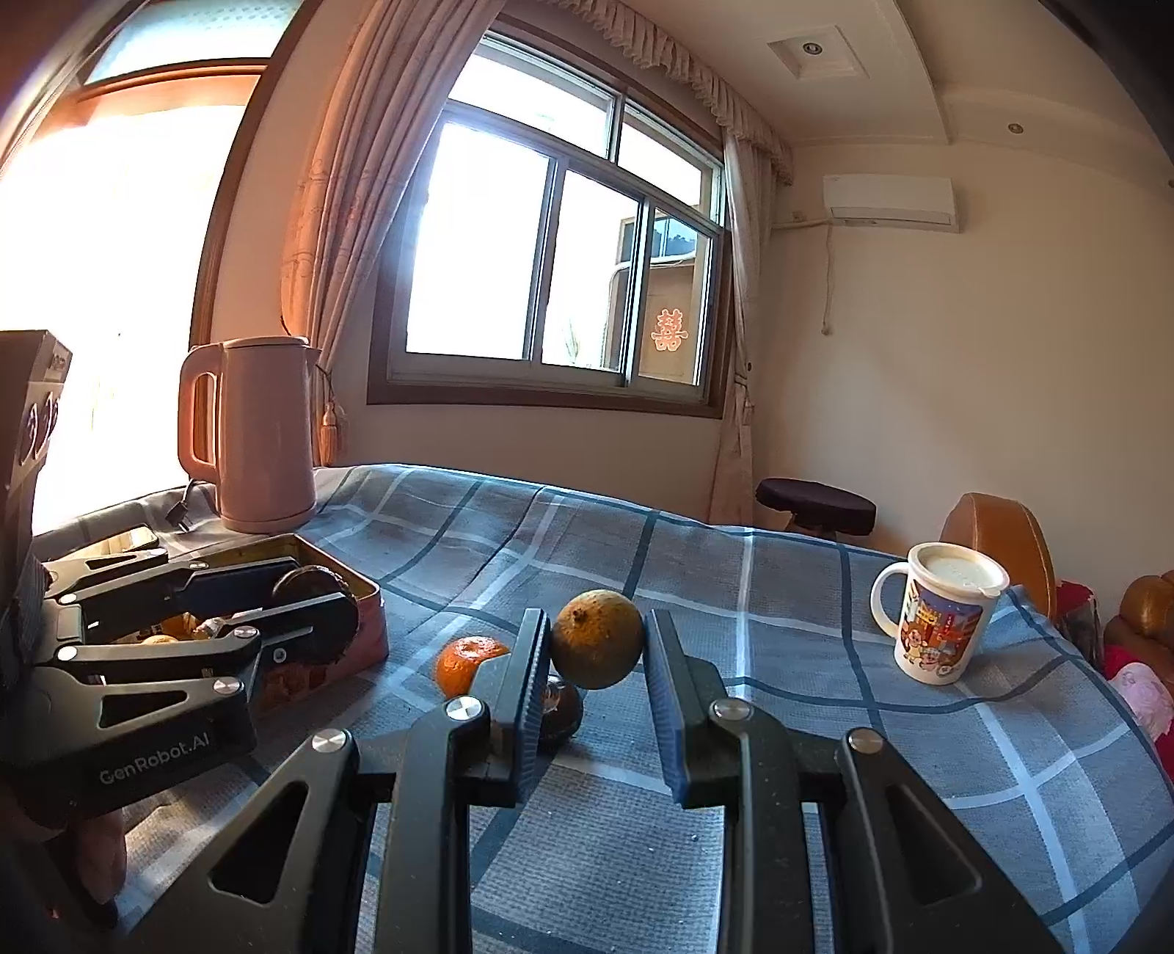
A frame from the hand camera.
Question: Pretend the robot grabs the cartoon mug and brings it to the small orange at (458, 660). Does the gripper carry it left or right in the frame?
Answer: Left

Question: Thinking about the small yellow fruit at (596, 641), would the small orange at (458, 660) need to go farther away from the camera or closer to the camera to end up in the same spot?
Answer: Closer

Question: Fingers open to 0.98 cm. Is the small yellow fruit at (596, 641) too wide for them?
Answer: Yes

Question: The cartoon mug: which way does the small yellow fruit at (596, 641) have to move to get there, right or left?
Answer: Right

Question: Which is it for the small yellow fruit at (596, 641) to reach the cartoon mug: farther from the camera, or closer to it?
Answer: Farther

